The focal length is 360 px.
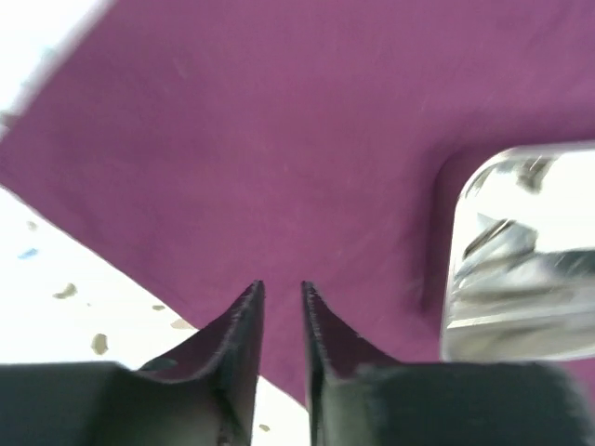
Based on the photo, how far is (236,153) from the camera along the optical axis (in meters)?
0.225

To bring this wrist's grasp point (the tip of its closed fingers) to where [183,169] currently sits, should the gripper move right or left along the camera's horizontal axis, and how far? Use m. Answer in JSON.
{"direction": "left", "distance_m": 0.066}

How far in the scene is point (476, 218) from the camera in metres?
0.262

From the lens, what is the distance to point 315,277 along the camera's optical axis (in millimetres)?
264

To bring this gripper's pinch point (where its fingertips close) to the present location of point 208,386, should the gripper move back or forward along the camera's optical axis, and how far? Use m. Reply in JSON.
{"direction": "back", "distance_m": 0.108}

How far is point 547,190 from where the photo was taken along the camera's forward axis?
0.260m

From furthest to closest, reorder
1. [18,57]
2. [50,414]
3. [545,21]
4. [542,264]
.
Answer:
[542,264]
[545,21]
[18,57]
[50,414]

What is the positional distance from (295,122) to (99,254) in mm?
155

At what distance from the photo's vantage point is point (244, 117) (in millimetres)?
218

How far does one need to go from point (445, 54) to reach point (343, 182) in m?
0.099

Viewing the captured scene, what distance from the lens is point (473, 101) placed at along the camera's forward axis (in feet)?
0.759

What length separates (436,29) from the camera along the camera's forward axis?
0.213 metres

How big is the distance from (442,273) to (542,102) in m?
0.132

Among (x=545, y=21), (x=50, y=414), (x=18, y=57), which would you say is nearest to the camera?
(x=50, y=414)

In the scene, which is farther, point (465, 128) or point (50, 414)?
point (465, 128)

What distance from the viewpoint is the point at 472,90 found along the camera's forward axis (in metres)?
0.229

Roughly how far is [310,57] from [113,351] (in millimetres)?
248

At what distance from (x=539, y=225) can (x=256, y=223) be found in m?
0.211

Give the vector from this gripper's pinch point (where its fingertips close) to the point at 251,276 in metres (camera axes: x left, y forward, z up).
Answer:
(0.029, 0.109, -0.011)

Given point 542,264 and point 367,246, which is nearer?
point 367,246

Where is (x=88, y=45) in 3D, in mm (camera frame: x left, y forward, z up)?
(116, 194, 98)

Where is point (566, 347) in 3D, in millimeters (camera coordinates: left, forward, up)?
(-229, 312, -106)

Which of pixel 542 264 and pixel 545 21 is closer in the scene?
pixel 545 21

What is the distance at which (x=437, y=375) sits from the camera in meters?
0.033

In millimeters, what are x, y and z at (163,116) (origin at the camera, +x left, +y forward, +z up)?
(83, 212, 64)

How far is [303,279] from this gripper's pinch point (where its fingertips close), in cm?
11.6

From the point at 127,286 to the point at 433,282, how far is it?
0.731 ft
